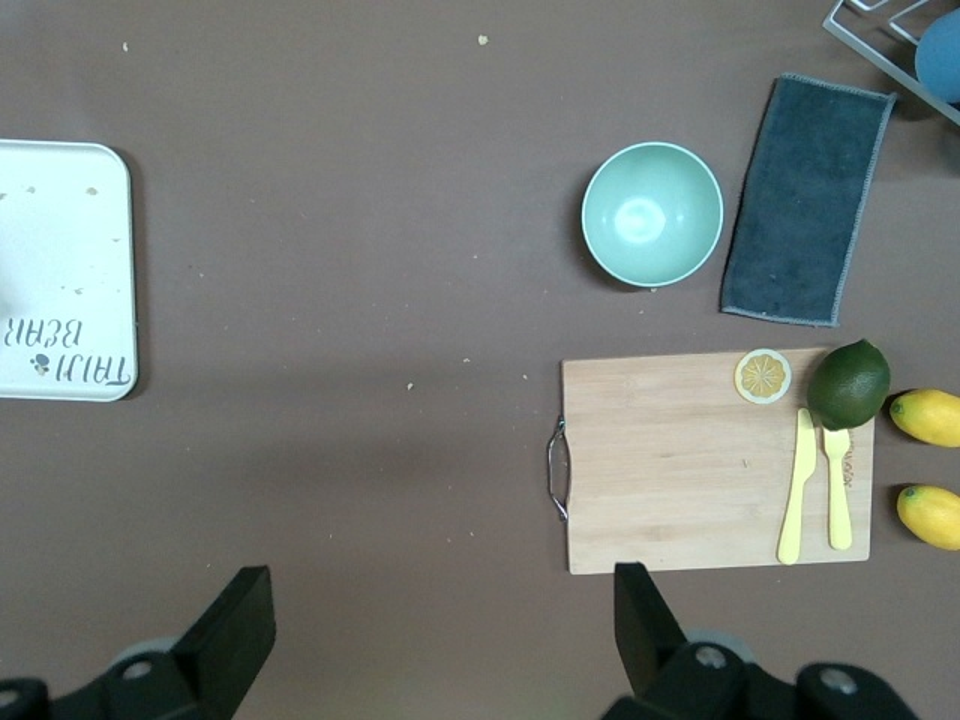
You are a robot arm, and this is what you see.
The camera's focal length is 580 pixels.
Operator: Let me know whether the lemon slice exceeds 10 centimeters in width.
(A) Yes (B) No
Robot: B
